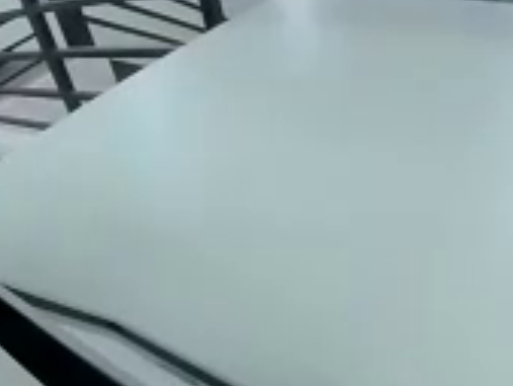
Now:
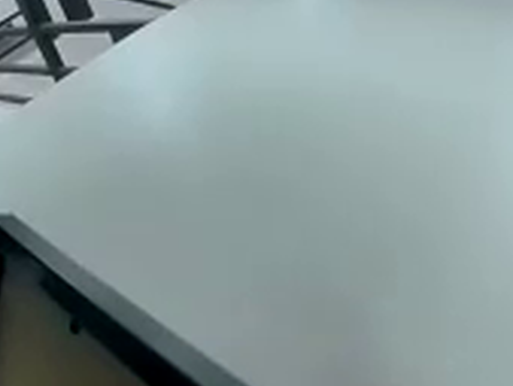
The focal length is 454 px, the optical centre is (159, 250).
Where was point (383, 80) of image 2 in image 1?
[402, 93]
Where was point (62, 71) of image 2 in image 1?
[73, 97]
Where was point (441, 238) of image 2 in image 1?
[463, 207]
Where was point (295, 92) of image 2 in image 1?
[327, 102]
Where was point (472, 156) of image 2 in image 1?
[481, 149]
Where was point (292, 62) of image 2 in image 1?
[321, 79]
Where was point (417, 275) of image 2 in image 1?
[448, 233]
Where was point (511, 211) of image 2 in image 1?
out of view
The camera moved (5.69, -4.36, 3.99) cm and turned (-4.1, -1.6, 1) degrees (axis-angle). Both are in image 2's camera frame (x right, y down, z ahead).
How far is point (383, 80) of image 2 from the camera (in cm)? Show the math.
Same point in image 1: (402, 93)
Lens distortion: too large to triangulate
Depth ≈ 32.7 cm
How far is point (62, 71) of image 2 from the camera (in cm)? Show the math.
Same point in image 1: (73, 97)
Lens distortion: too large to triangulate
Depth ≈ 165.2 cm
